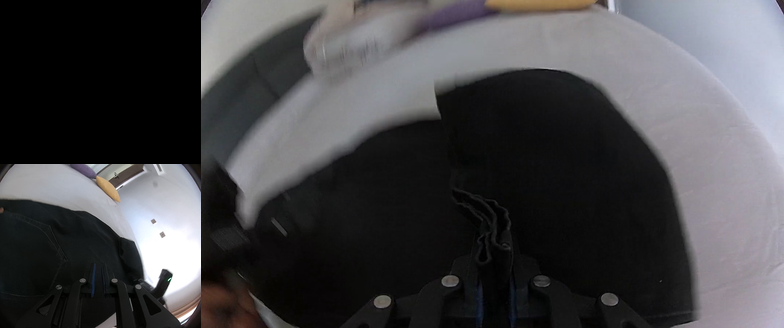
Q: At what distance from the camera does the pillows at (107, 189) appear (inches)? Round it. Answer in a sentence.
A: In this image, the depth of the pillows at (107, 189) is roughly 27 in.
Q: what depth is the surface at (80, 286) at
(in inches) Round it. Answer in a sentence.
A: The distance between the camera and the surface at (80, 286) comes out to 3 in.
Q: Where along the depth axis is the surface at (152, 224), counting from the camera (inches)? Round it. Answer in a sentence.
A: The surface at (152, 224) sits 50 in from the camera.
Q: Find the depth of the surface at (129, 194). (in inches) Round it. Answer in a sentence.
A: The surface at (129, 194) is at a depth of 79 in.
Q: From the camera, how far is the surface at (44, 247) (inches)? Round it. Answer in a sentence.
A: Along the camera's viewing axis, the surface at (44, 247) is 4 in out.
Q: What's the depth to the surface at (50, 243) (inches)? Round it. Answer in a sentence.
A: The surface at (50, 243) sits 5 in from the camera.
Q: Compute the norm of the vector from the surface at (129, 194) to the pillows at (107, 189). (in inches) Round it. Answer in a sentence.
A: The straight-line distance between the surface at (129, 194) and the pillows at (107, 189) is 75 in.
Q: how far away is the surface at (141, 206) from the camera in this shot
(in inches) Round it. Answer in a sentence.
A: Seen from the camera, the surface at (141, 206) lies at a depth of 62 in.
